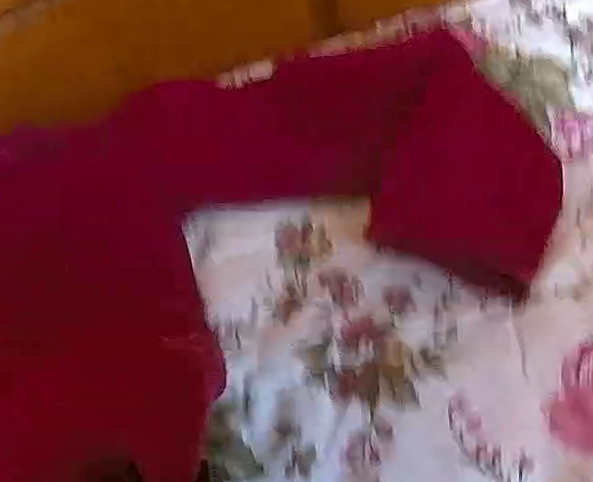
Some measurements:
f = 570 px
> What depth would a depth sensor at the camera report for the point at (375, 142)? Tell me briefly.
34.4 centimeters or so.
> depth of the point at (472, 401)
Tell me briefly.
Maybe 23.0 centimeters.
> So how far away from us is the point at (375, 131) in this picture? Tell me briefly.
34.4 centimeters.
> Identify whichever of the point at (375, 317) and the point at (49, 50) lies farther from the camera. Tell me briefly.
the point at (49, 50)
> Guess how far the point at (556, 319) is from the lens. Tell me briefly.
Roughly 25.2 centimeters.
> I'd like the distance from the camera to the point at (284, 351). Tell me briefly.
Somewhere near 27.0 centimeters.
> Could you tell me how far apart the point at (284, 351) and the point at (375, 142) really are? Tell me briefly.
About 14.6 centimeters.
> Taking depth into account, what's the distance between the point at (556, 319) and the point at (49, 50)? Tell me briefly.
It's about 50.3 centimeters.
